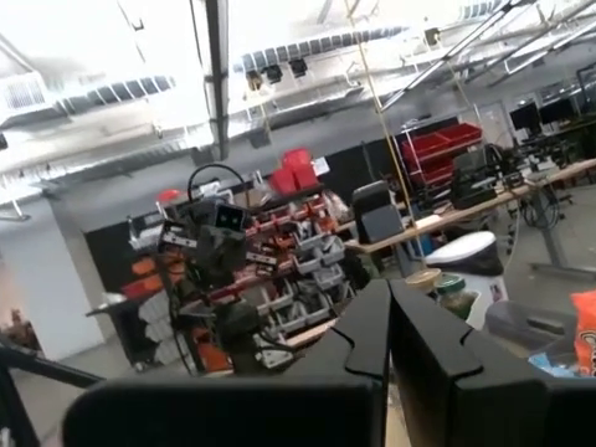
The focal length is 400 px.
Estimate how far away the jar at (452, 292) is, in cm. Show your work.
Real span ≈ 5.4 cm
Edges: (437, 283), (471, 304)
Span in the image = √((471 - 437)² + (304 - 283)²) = 40 px
Depth = focal length · real span / span in the image = 400 · 5.4 / 40 = 54.0 cm
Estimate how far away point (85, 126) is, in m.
4.186
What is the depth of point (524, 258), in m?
3.647
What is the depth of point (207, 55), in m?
2.844
